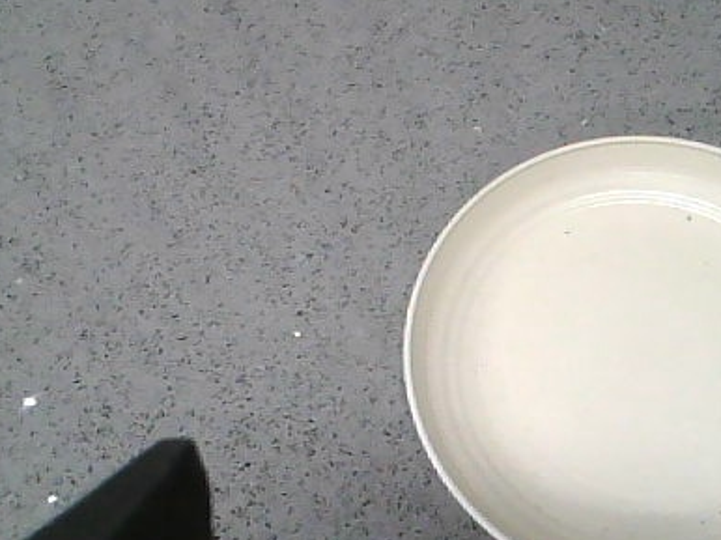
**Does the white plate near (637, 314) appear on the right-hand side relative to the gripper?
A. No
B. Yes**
B

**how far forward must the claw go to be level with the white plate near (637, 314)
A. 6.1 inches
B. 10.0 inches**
B

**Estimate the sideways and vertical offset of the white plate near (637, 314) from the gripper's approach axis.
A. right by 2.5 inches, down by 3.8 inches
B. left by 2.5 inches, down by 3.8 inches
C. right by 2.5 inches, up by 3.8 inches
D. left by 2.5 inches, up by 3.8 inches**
A

